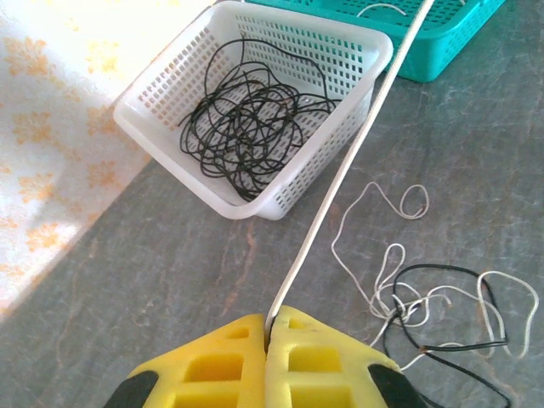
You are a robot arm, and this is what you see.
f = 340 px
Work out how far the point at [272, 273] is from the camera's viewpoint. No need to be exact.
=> About 40 centimetres.
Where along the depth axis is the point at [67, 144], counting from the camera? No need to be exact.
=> About 51 centimetres.
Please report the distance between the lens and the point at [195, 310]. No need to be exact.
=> About 42 centimetres.
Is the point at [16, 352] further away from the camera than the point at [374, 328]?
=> Yes.
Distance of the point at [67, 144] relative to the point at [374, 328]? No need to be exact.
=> About 50 centimetres.
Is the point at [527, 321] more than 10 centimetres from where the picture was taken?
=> Yes.
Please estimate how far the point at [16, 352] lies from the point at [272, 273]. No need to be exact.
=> About 43 centimetres.
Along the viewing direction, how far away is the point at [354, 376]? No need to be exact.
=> About 6 centimetres.
